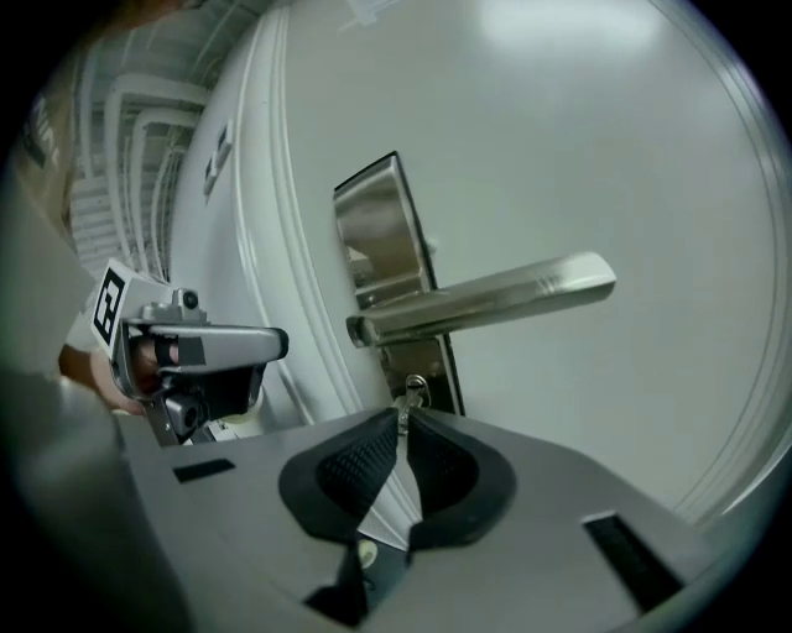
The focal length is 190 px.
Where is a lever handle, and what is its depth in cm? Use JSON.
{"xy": [495, 297], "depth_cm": 6.7}
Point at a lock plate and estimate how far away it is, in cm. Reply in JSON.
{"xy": [379, 228], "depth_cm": 14.1}
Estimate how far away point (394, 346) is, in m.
0.165
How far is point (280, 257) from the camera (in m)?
0.204
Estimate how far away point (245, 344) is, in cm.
10.4
